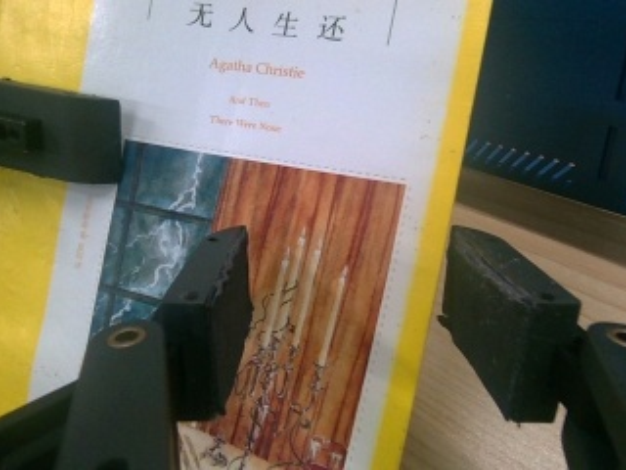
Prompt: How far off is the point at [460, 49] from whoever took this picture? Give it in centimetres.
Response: Depth: 9 cm.

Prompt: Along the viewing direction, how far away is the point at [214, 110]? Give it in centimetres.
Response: Approximately 10 cm.

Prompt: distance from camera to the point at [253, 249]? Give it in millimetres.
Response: 97 mm, roughly.

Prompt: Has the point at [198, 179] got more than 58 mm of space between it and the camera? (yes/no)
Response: yes

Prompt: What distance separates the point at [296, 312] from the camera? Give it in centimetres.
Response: 9 cm or so.

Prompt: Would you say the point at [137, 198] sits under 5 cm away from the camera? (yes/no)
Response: no

